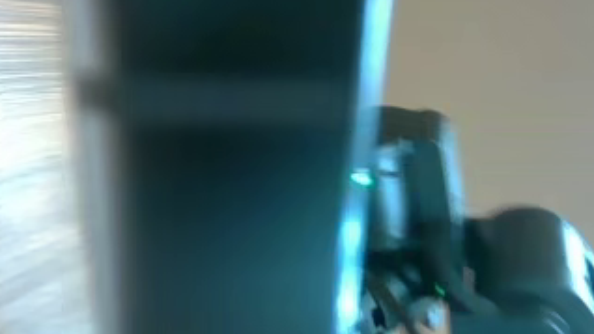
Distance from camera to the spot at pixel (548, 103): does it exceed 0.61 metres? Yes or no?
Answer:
yes
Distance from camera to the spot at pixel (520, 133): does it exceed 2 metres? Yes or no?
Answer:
no
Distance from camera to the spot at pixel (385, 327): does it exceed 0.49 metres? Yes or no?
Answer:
no
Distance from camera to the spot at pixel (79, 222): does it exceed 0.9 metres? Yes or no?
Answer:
no
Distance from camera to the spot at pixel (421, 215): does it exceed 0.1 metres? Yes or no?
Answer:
yes
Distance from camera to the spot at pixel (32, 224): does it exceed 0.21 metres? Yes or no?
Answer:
yes
